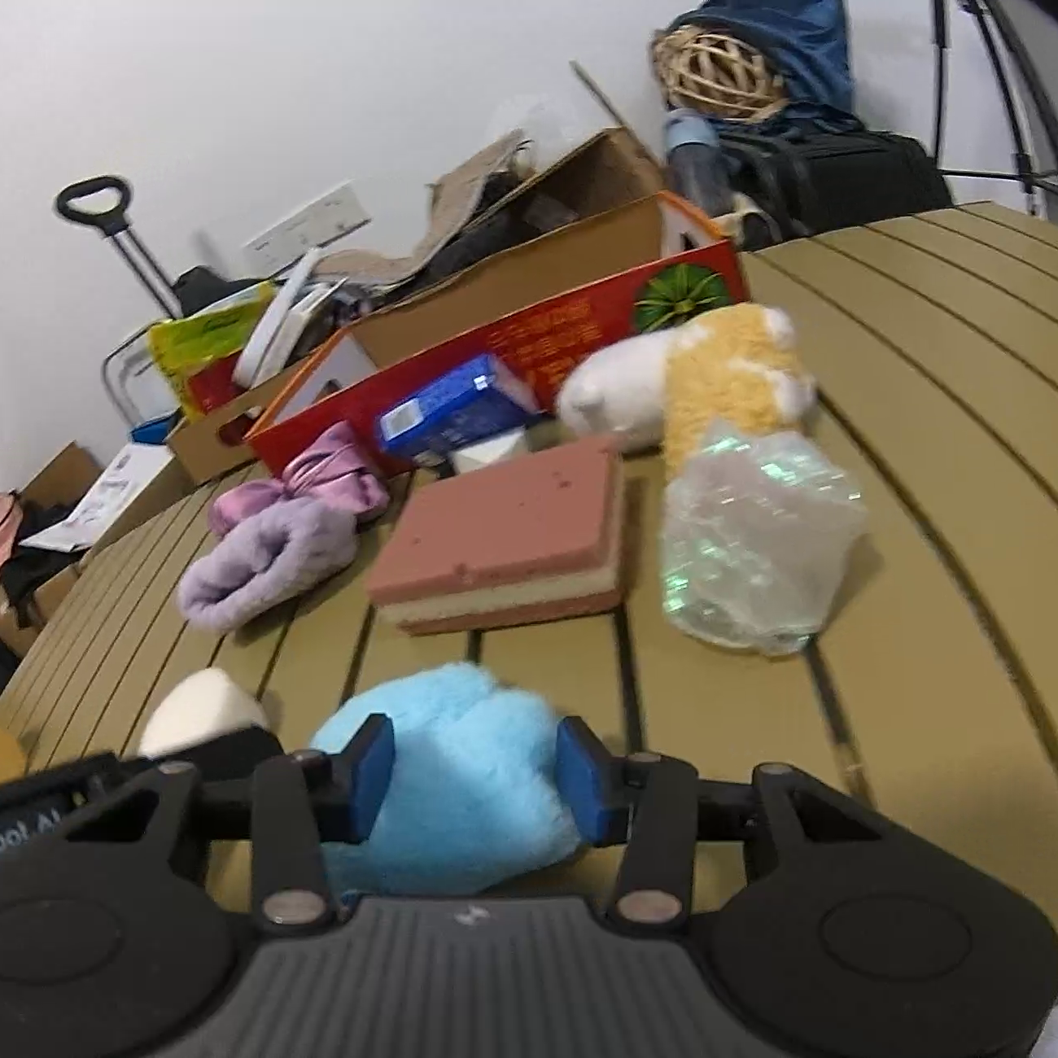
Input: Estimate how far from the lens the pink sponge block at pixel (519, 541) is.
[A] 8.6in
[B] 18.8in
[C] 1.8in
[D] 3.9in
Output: A
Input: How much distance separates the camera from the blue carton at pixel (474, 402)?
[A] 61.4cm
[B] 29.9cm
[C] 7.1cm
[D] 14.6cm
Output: B
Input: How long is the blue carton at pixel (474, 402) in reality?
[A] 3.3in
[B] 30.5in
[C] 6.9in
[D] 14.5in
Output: A
